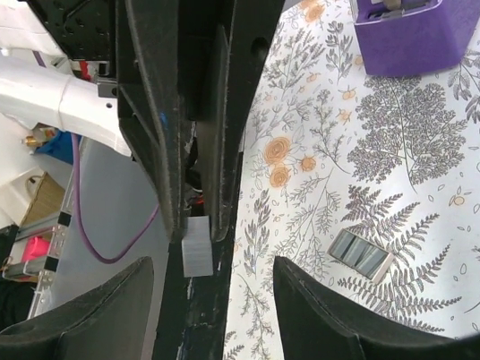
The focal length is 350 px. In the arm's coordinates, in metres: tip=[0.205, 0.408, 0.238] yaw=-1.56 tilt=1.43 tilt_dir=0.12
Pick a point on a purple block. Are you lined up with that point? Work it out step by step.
Purple block: pixel (424, 38)
Spot straight below the gripper: (216, 265)
Error right in the picture ≈ 0.113 m
Error up in the picture ≈ 0.247 m
Picture right, in the arm's axes = (cos(yaw), sin(yaw)) = (cos(-1.56), sin(-1.56)) = (0.011, -1.000)
Picture up, in the arm's axes = (-sin(yaw), cos(yaw)) = (1.000, 0.011)
Move = error right * picture right + error up * picture up = 0.113 * (0.011, -1.000) + 0.247 * (1.000, 0.011) = (0.248, -0.110) m
Target = tip + move = (0.205, 0.408) + (0.248, -0.110) = (0.453, 0.298) m
Distance to move = sqrt(0.248^2 + (-0.110)^2) = 0.271 m
Lined up (within 0.02 m)? 0.271 >= 0.02, so no
